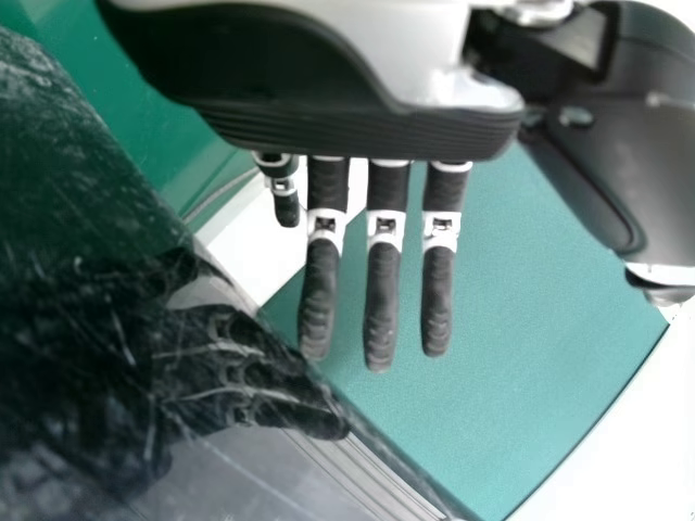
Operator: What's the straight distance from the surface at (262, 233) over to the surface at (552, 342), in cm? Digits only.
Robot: 33.1
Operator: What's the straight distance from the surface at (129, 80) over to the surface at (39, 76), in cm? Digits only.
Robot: 9.7
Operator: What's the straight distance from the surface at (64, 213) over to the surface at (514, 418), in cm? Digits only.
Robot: 43.7
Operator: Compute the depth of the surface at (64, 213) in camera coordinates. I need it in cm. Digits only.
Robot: 6.5
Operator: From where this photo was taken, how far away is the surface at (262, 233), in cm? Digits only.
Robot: 44.9
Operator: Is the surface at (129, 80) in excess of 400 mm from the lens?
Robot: no
